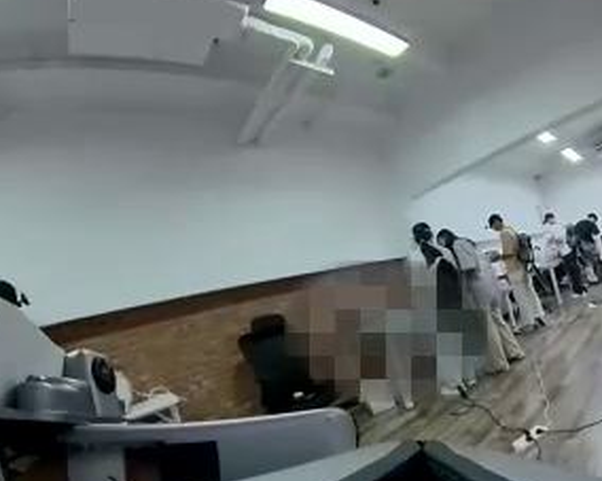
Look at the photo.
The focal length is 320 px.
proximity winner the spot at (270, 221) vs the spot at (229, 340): spot at (229, 340)
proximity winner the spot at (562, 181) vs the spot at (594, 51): spot at (594, 51)
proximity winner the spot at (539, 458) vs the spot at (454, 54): spot at (539, 458)
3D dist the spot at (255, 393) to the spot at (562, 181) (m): 5.36
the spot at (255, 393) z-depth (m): 2.63
